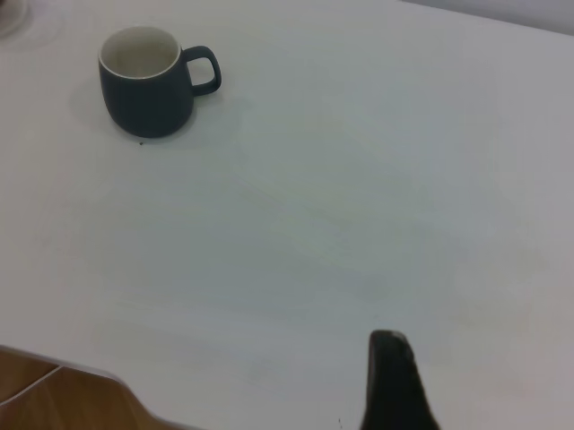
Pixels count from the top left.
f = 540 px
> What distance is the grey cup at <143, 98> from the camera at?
54.1 cm
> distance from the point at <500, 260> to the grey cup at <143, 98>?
38.2 cm
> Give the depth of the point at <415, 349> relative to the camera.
48.4 cm
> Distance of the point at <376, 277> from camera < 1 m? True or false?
true
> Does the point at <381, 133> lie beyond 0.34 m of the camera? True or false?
true
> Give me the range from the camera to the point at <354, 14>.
71.2 cm
